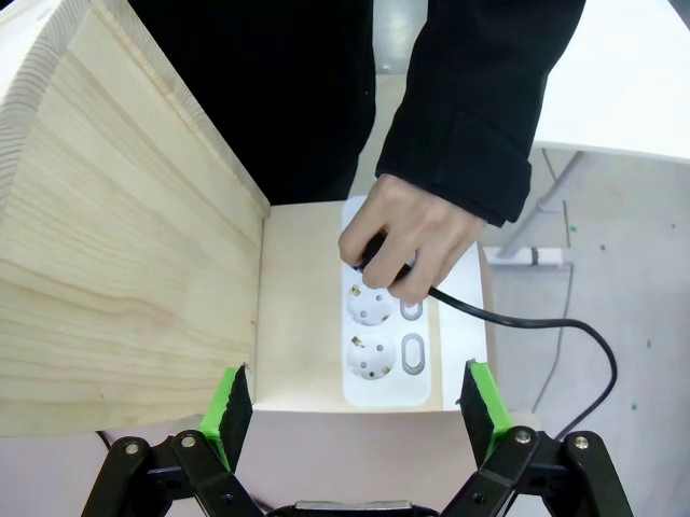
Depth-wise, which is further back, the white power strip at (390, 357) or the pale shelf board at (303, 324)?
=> The pale shelf board, by depth.
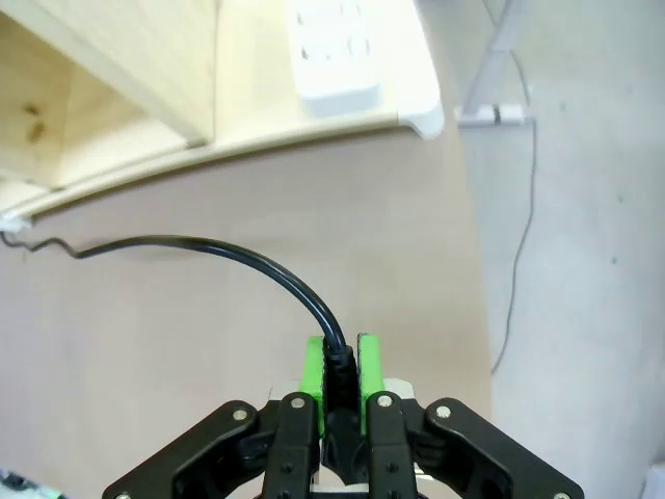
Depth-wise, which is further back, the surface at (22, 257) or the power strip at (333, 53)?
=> The surface at (22, 257), by depth.
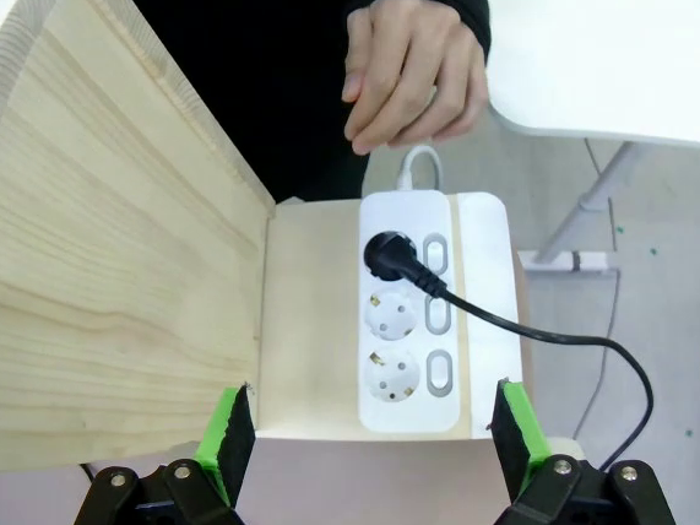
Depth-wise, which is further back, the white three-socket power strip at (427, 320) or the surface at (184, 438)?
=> The white three-socket power strip at (427, 320), by depth.
